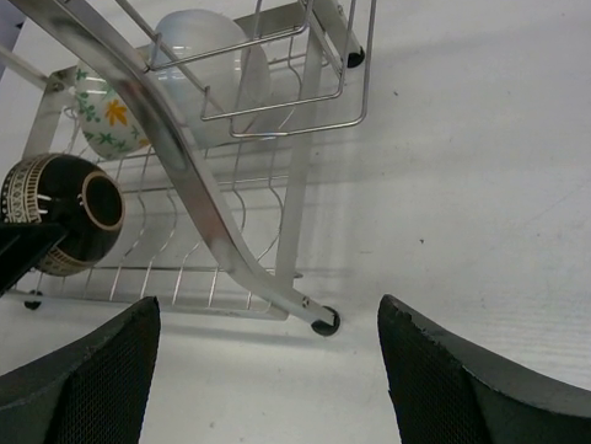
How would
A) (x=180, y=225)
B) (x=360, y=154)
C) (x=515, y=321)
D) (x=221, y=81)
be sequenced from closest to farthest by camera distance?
(x=515, y=321) < (x=221, y=81) < (x=360, y=154) < (x=180, y=225)

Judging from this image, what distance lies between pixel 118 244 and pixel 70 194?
0.496 feet

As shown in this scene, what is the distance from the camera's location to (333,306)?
1.267 ft

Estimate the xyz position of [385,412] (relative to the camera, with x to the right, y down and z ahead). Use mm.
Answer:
(63, 135, 340)

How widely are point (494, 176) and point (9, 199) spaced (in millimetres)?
369

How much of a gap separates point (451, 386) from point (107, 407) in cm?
6.9

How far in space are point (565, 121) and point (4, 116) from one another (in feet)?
2.524

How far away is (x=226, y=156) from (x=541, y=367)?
1.089 feet

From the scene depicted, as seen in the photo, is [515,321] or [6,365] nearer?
[515,321]

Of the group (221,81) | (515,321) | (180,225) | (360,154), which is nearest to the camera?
(515,321)

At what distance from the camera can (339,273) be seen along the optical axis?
394 mm

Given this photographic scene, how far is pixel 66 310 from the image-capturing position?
20.55 inches

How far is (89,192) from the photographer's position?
389 millimetres

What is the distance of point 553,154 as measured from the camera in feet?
1.160

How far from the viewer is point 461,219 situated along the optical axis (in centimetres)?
36.6

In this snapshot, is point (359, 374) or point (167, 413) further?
point (167, 413)

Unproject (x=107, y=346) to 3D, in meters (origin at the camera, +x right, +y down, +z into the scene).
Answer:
(-0.040, 0.026, 0.100)

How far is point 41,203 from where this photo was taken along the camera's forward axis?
0.363 meters

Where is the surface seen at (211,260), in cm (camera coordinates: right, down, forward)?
(-8.0, 3.6, 45.7)

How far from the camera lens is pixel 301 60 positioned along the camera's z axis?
0.491 m

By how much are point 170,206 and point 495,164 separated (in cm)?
31.5

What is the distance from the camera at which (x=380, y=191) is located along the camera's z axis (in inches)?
15.91

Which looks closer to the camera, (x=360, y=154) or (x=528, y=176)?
(x=528, y=176)
